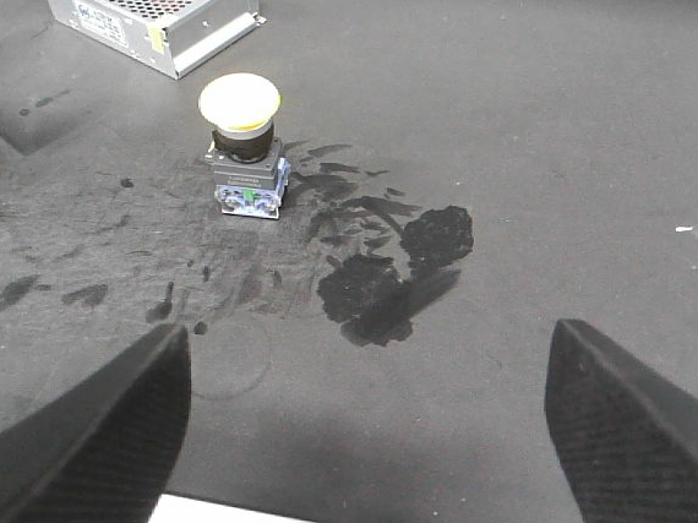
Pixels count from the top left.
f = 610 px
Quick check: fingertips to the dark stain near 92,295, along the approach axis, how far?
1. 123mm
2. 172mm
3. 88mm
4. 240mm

2

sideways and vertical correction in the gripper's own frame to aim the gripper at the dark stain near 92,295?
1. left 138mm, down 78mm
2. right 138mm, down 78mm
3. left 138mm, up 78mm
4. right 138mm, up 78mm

1

